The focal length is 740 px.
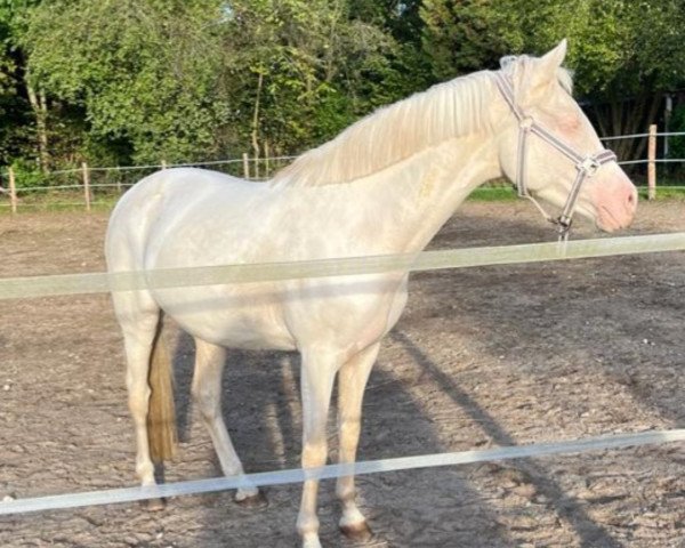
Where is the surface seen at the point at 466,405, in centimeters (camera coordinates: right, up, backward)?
(77, -82, -460)

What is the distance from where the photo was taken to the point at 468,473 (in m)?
3.70

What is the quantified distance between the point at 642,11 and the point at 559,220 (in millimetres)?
17161

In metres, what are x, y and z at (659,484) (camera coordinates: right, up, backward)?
(1.49, -0.99, -3.50)

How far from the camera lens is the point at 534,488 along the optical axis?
3.54 meters

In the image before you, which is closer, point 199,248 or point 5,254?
point 199,248

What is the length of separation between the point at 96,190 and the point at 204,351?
1829 centimetres

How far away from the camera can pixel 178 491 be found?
2090 mm

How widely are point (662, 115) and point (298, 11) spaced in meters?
12.4

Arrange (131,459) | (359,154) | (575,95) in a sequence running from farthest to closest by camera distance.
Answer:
(575,95), (131,459), (359,154)

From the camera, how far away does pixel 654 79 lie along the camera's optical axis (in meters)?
21.5

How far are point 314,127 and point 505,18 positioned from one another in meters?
6.87

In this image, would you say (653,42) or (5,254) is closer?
(5,254)

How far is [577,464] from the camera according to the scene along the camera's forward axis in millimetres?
3758

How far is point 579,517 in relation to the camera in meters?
3.24

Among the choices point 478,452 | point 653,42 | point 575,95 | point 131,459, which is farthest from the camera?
point 575,95

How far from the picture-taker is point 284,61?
2302cm

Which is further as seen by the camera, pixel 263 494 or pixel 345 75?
pixel 345 75

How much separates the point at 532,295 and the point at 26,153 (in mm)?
20953

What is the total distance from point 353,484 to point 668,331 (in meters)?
3.69

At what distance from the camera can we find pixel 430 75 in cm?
2639

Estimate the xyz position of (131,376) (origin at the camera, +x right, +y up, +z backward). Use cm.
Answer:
(-109, -53, -383)

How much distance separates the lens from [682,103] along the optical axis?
2305 cm
